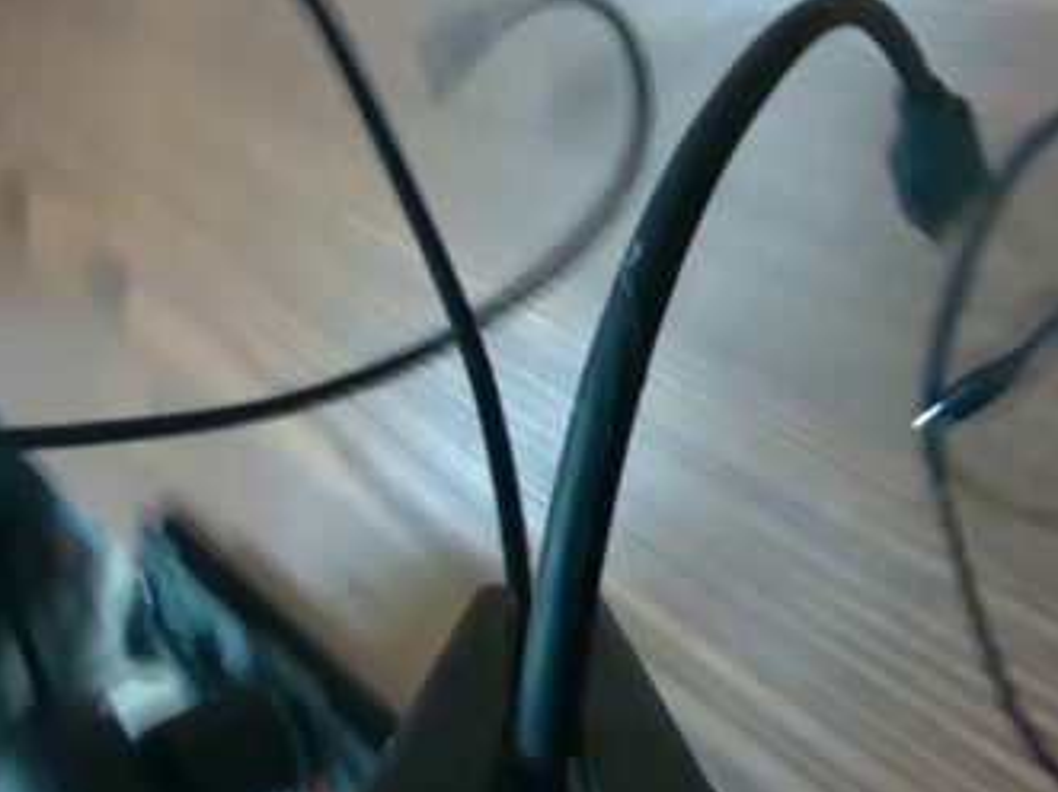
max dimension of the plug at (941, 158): 4 cm
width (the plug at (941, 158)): 2 cm
